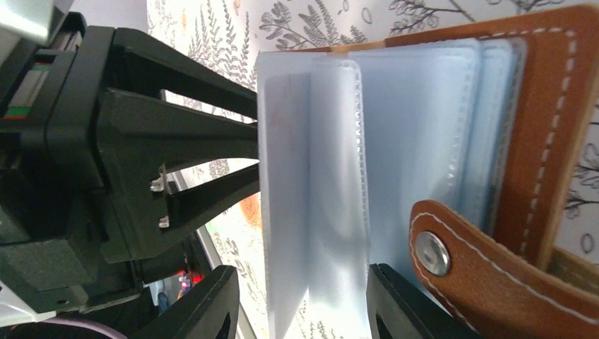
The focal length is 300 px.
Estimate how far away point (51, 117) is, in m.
0.078
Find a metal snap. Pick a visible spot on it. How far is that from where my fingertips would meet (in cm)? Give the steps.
Where the fingertips would meet: pixel (306, 280), depth ≈ 9.5 cm
Metal snap: pixel (431, 253), depth ≈ 7.1 cm
Forward = object depth - fingertip depth = 7.1 - 9.5 = -2.4 cm
Right of the fingertips ≈ 2.9 cm
Down from the fingertips ≈ -1.5 cm
Distance = √(forward² + right² + down²) = √((-2.4)² + 2.9² + (-1.5)²) = 4.1 cm
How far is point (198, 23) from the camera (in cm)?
26.1
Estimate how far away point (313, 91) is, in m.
0.096
